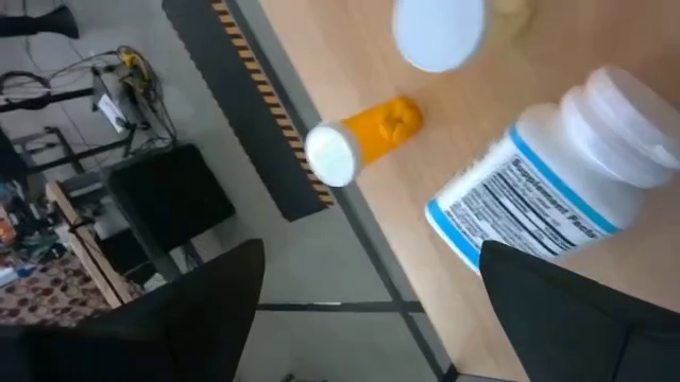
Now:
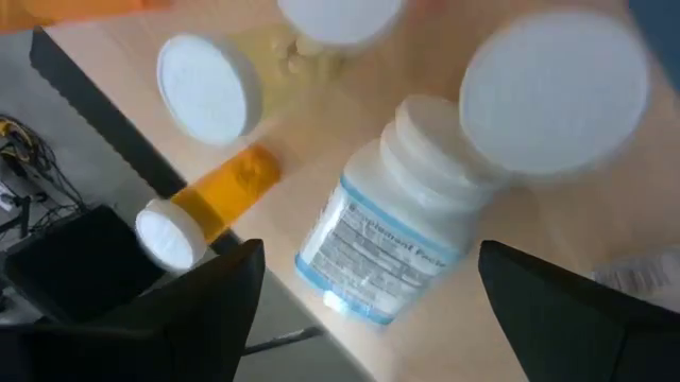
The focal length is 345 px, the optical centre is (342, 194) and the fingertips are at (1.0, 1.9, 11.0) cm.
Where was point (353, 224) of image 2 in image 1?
[509, 178]
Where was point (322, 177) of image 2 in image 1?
[465, 137]
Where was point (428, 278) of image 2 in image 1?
[570, 246]
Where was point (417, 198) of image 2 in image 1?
[593, 163]
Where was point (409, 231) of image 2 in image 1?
[571, 195]
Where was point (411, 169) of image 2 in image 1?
[599, 131]
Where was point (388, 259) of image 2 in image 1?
[534, 219]
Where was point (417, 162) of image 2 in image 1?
[605, 122]
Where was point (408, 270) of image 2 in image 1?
[552, 233]
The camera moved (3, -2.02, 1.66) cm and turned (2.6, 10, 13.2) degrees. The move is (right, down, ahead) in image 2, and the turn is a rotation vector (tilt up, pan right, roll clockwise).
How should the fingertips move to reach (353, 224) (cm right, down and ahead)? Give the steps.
Same point in image 1: (509, 178)
Lens distortion: small
With the camera's turn undone = (509, 178) rotated by (-2.6, -10, -13.2) degrees = (434, 166)
Disparity in x = 434 - 353 = 81 px
Pixels from centre = 434 - 342 = 92 px
Depth = (focal length · move right - pixels from centre · move ahead) / disparity = (345 · 3 - 92 · 1.66) / 81 = (1035 - 152.72) / 81 = 882.28 / 81 = 10.9 cm
Right of the camera = (x - centre x) · depth / focal length = (353 - 342) · 10.9 / 345 = 0.3 cm
Down from the camera = (y - centre y) · depth / focal length = (224 - 194) · 10.9 / 345 = 0.9 cm
From the fingertips = (right, down, depth) - fingertips = (0.3, 0.9, 10.9) - (1.0, 1.9, 11.0) = (-0.7, -1.0, -0.1) cm
If I closed now, would that point be between the fingertips? yes
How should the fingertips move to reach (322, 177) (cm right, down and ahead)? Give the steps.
Same point in image 1: (465, 137)
Lens distortion: small
With the camera's turn undone = (465, 137) rotated by (-2.6, -10, -13.2) degrees = (387, 136)
Disparity in x = 387 - 322 = 65 px
Pixels from centre = 387 - 342 = 45 px
Depth = (focal length · move right - pixels from centre · move ahead) / disparity = (345 · 3 - 45 · 1.66) / 65 = (1035 - 74.7) / 65 = 960.3 / 65 = 14.8 cm
Right of the camera = (x - centre x) · depth / focal length = (322 - 342) · 14.8 / 345 = -0.9 cm
Down from the camera = (y - centre y) · depth / focal length = (177 - 194) · 14.8 / 345 = -0.7 cm
From the fingertips = (right, down, depth) - fingertips = (-0.9, -0.7, 14.8) - (1.0, 1.9, 11.0) = (-1.9, -2.6, 3.8) cm
If I closed now, would that point be between the fingertips? no
